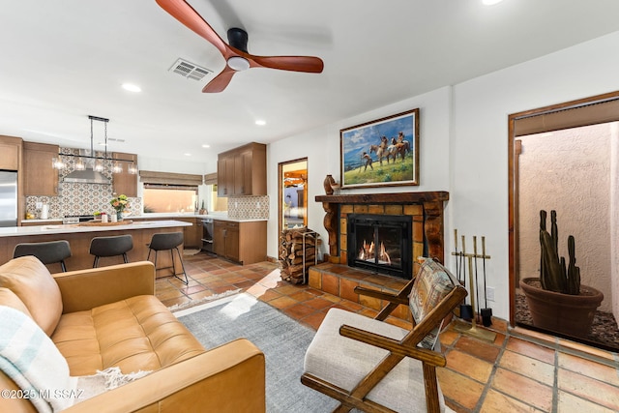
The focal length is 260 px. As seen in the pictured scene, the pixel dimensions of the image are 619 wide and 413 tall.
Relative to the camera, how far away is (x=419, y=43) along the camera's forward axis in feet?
6.66

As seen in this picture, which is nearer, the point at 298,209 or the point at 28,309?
the point at 28,309

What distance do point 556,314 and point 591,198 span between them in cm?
119

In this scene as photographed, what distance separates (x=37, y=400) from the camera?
31.7 inches

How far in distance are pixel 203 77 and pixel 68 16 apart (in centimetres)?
101

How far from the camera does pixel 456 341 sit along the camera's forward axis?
225 centimetres

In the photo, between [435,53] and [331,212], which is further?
[331,212]

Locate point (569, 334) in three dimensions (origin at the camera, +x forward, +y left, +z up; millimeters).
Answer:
(2355, -2394, -1177)

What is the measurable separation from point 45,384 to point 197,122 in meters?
3.69

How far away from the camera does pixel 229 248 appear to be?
5285 millimetres

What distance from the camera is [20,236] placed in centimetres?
309

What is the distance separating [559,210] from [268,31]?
3.28 meters

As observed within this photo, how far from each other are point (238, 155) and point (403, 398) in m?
5.16

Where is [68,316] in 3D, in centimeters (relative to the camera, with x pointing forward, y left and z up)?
(180, 170, -78)

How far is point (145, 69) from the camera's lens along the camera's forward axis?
2.38 meters

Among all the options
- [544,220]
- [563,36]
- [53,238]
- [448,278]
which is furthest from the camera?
[53,238]

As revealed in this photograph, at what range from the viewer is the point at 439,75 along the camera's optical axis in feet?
8.36

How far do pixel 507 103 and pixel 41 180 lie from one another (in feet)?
25.4

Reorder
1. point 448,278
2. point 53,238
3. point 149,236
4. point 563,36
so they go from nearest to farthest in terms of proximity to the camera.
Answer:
point 448,278
point 563,36
point 53,238
point 149,236

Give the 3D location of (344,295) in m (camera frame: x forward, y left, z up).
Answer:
(3.21, -0.44, -1.12)

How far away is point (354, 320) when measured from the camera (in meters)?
1.67

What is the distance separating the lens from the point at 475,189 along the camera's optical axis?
261cm

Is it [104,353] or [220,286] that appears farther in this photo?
[220,286]
